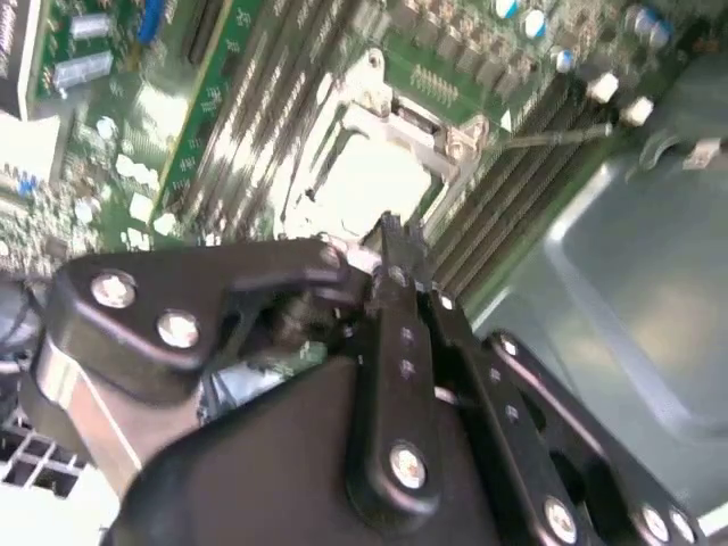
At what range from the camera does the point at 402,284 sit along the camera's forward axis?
4.82 inches

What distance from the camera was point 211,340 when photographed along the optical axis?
0.07 meters

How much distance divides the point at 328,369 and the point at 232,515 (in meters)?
0.03

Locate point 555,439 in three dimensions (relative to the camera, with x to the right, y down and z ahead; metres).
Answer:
(0.042, 0.037, 0.098)

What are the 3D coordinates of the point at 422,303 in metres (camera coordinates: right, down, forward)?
(0.017, 0.009, 0.127)

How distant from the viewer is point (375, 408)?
2.74 inches

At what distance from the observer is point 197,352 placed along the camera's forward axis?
6.8 cm

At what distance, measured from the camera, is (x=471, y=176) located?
218mm

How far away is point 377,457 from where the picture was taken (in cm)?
6.1

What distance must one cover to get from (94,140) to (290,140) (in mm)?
91

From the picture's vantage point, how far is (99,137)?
20.6 centimetres

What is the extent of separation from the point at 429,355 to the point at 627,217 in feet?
0.49

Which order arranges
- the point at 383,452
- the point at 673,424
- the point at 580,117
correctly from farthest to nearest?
the point at 580,117 → the point at 673,424 → the point at 383,452

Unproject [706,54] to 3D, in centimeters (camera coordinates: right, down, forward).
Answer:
(14.4, -9.0, 18.6)

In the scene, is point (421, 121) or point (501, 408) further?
point (421, 121)

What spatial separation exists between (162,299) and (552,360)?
0.568 ft

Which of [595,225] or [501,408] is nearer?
[501,408]

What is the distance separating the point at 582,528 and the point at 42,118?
0.18 m

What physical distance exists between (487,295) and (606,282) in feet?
0.24

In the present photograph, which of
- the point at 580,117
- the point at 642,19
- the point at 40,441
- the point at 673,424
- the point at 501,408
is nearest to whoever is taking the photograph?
the point at 501,408

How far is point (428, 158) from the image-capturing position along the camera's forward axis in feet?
0.68

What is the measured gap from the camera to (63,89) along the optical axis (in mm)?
144

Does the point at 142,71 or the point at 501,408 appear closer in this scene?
the point at 501,408
